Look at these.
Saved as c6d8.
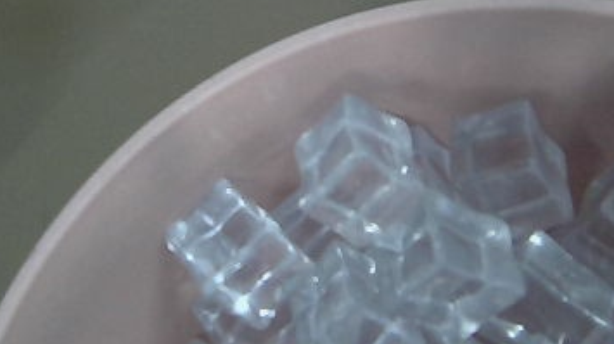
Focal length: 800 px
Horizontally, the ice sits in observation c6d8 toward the right.
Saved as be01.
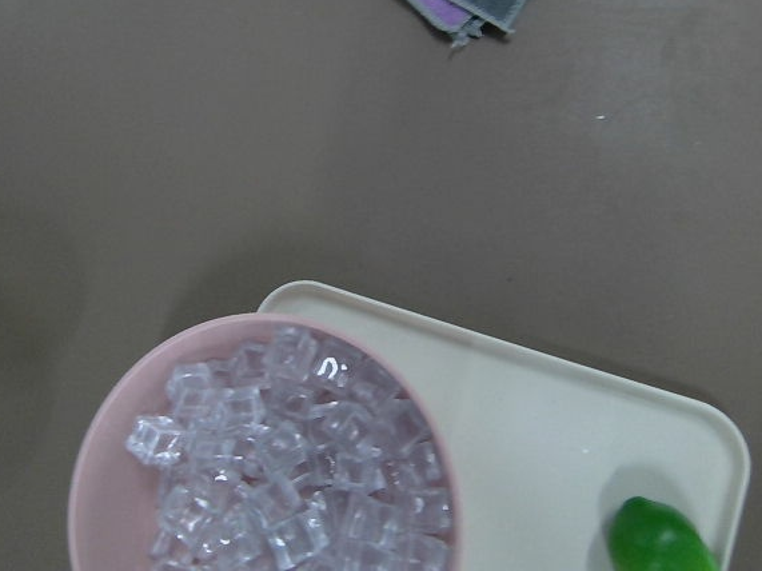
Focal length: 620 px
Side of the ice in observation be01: left.
